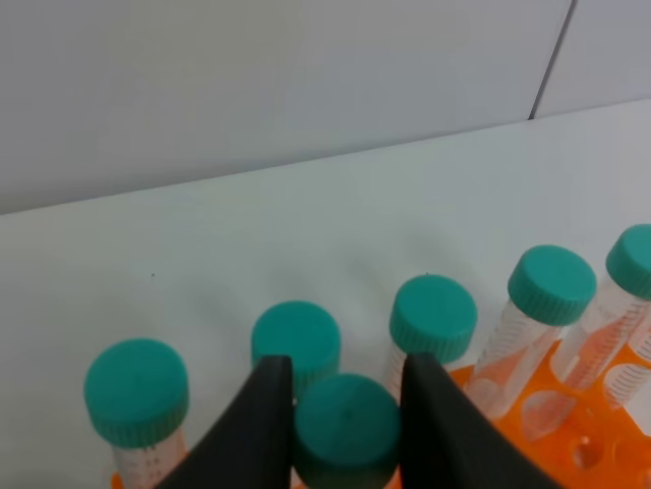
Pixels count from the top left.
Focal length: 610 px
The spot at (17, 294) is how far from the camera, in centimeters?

25.3

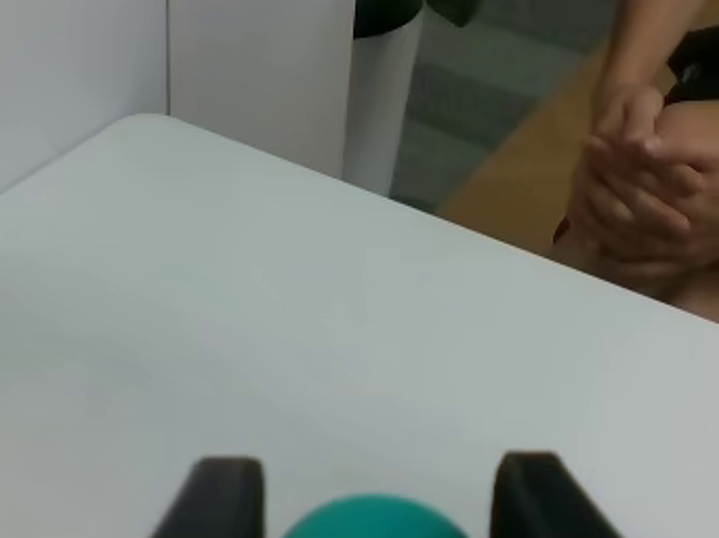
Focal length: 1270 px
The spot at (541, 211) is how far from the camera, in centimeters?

176.3

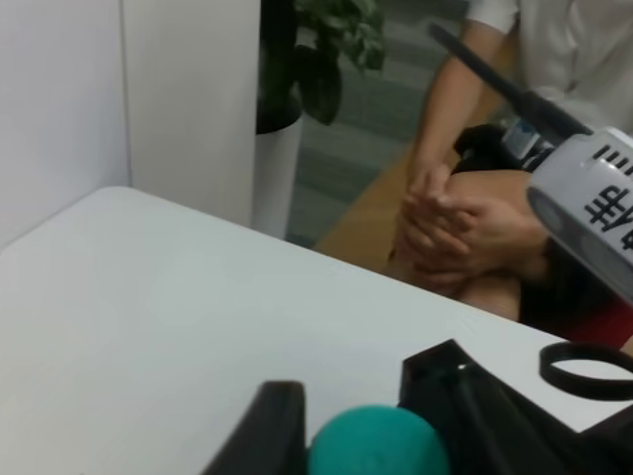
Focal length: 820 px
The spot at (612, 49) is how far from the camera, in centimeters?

106.8

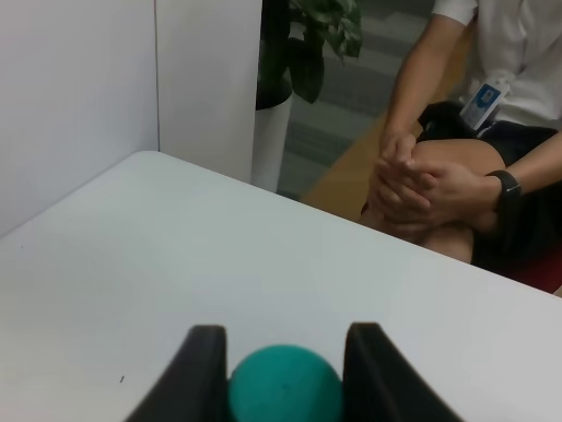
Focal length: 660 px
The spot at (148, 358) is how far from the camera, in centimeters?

54.7

